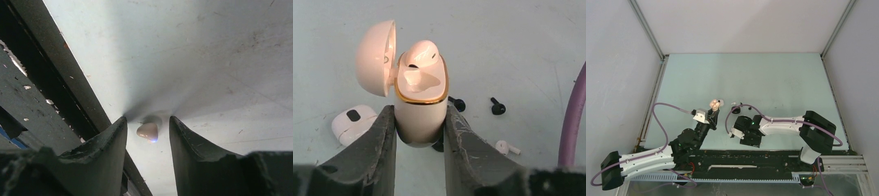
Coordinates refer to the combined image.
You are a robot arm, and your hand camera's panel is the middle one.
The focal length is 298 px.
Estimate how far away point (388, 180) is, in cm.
9.0
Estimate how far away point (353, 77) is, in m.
0.422
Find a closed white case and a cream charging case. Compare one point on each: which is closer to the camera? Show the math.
Closed white case: at (353, 122), depth ≈ 33.9 cm
Cream charging case: at (420, 111), depth ≈ 11.5 cm
Comparison: 11.5 < 33.9
Closer to the camera: cream charging case
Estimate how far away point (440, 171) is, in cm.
33.4
